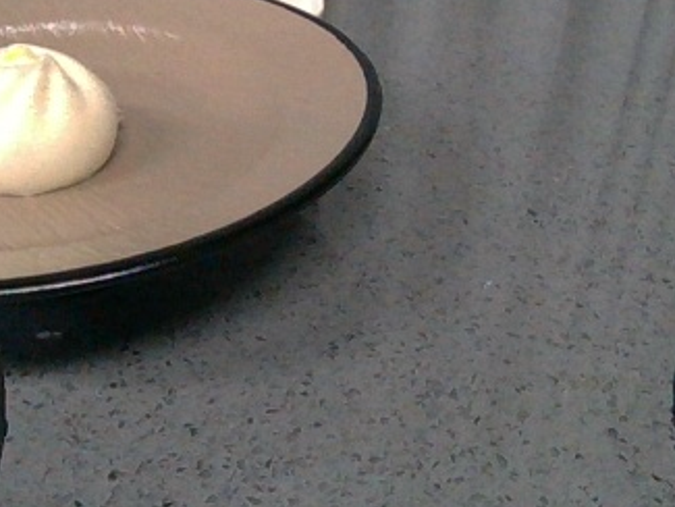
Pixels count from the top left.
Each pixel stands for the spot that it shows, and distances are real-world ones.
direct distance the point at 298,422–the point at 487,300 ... 77 millimetres
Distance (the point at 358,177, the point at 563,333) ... 100 millimetres
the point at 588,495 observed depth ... 200 millimetres
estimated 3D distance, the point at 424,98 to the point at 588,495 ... 216 millimetres
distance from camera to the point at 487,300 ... 258 millimetres
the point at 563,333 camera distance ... 248 millimetres
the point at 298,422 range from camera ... 211 millimetres
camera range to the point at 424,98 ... 376 millimetres
